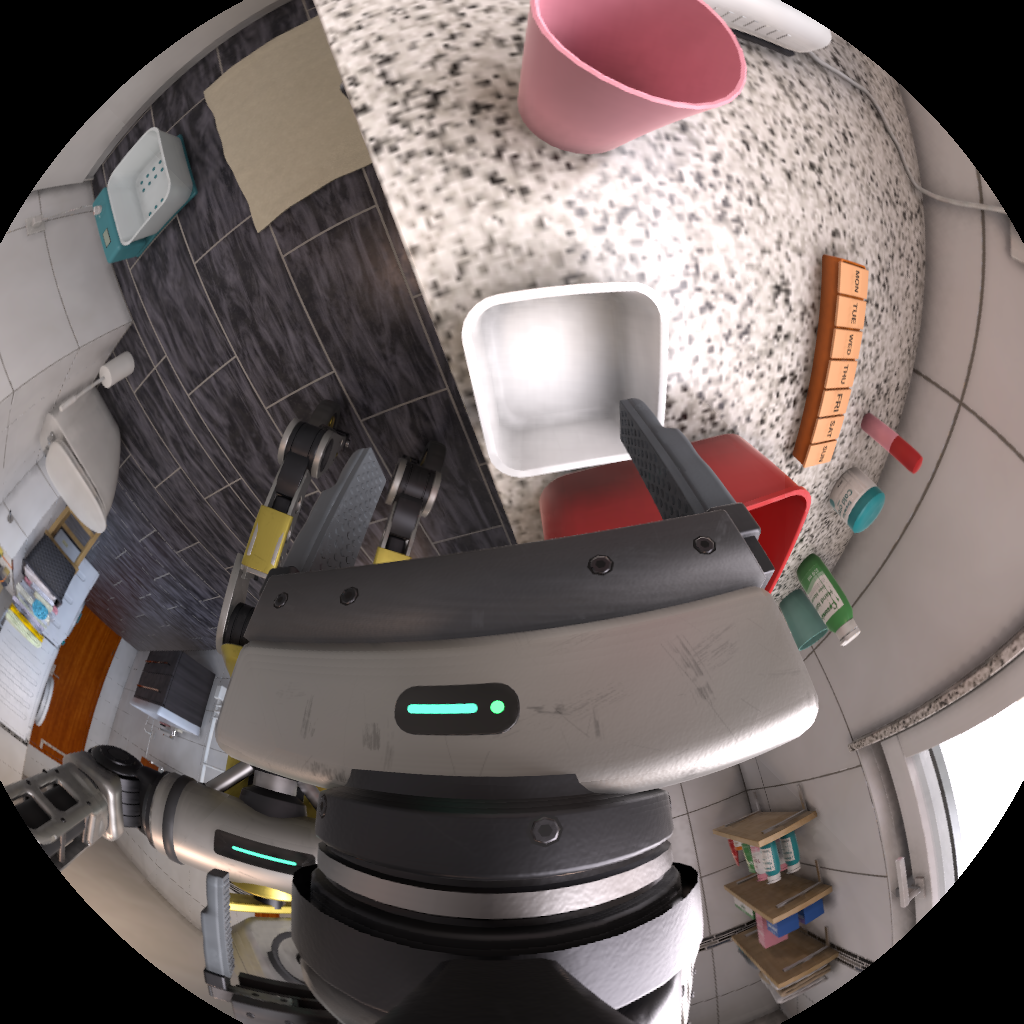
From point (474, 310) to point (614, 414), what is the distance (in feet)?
0.411

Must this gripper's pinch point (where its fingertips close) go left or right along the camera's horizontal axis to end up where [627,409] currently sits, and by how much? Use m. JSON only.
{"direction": "right", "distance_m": 0.054}

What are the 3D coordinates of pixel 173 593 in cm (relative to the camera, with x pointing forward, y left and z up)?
(157.2, 237.6, -57.2)

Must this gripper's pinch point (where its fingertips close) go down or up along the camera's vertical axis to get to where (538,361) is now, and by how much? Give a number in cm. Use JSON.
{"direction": "up", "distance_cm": 6.2}

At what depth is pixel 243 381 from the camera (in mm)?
866

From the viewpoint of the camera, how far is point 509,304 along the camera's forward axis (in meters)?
0.177

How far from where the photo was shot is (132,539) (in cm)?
122.6

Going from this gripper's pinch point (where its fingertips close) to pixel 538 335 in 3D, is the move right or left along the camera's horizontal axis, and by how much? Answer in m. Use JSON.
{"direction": "right", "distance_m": 0.024}

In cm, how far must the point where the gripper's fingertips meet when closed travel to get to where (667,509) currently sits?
7.9

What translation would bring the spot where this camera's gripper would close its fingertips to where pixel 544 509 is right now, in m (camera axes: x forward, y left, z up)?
(0.104, -0.031, -0.030)

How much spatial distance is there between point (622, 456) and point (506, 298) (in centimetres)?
11.2

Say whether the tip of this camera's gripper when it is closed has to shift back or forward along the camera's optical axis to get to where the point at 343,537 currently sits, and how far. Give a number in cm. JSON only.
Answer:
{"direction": "back", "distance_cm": 3.4}

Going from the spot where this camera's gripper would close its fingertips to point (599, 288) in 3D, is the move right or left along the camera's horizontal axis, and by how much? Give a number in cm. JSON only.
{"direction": "right", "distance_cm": 4.8}

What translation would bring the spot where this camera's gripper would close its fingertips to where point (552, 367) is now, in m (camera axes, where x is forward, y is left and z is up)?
(0.057, -0.033, 0.060)

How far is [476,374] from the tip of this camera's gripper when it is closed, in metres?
0.038

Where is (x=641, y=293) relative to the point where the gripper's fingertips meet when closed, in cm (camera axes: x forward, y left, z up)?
(-1.2, -7.0, 7.4)

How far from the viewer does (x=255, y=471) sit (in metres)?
1.097

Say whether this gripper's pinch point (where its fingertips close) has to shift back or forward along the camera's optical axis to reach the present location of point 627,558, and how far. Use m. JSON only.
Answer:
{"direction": "back", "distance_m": 0.089}

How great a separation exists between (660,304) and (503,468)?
0.125 m

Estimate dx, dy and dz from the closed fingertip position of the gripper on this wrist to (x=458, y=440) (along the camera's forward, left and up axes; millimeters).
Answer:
(975, 169, 204)
